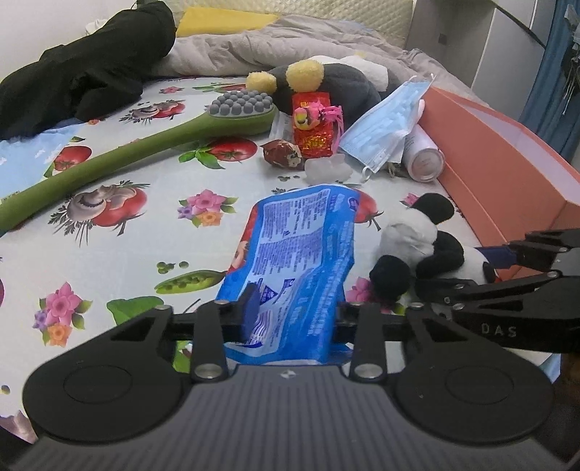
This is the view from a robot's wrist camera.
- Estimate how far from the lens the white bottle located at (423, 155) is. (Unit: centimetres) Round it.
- 33 cm
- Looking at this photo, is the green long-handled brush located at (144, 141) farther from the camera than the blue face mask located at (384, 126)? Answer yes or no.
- No
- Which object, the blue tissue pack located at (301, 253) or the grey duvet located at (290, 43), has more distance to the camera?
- The grey duvet
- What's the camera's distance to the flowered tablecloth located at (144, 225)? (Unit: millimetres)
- 230 mm
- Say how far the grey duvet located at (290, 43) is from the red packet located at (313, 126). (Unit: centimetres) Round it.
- 43 cm
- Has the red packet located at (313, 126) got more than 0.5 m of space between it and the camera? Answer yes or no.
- No
